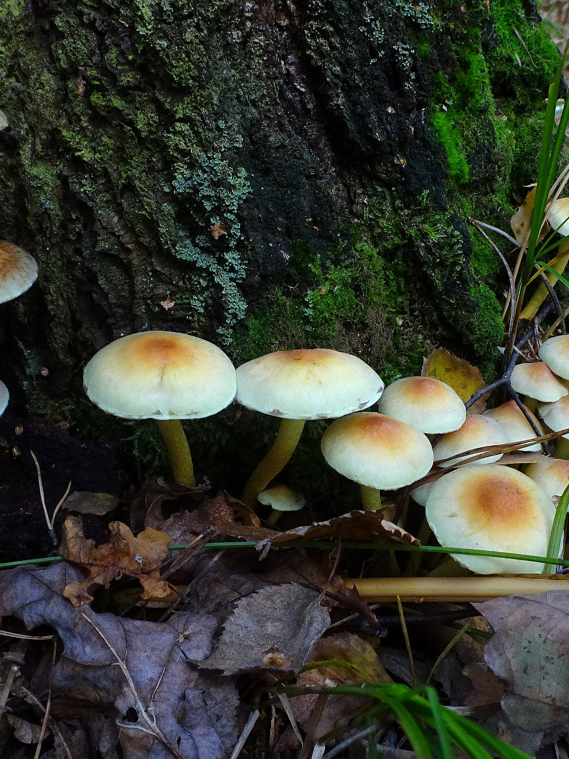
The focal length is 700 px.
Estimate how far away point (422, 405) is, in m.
0.27
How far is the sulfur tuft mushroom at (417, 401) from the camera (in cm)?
27.9
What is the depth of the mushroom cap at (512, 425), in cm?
31.2
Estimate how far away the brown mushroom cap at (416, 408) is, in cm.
27.9
